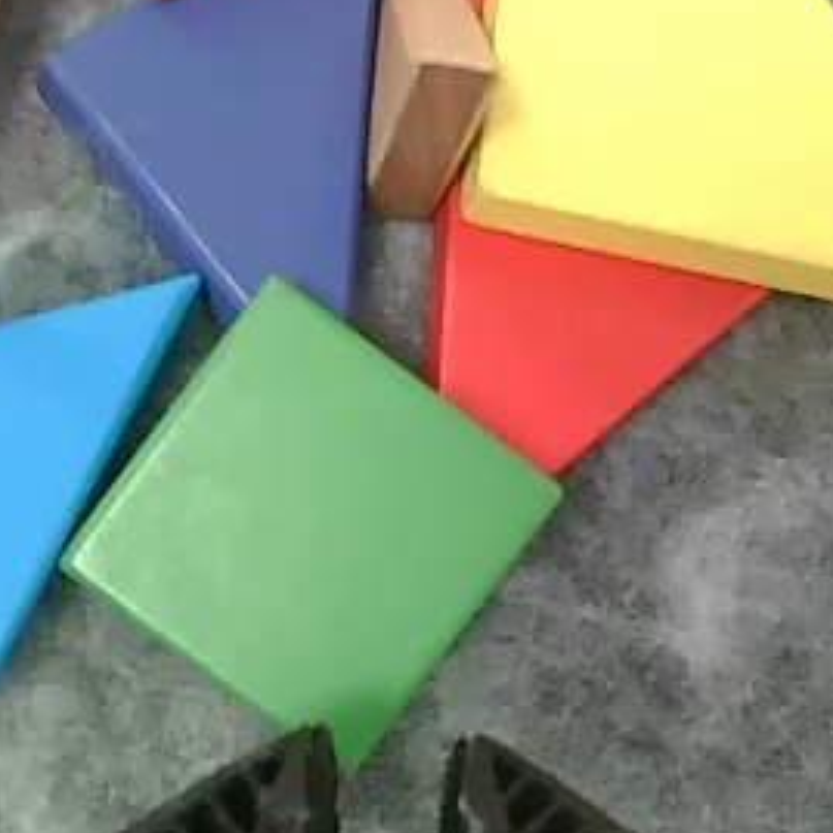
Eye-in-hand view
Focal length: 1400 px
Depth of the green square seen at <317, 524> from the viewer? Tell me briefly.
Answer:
The depth is 13.3 centimetres.
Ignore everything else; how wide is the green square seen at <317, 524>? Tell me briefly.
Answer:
About 3.4 centimetres.
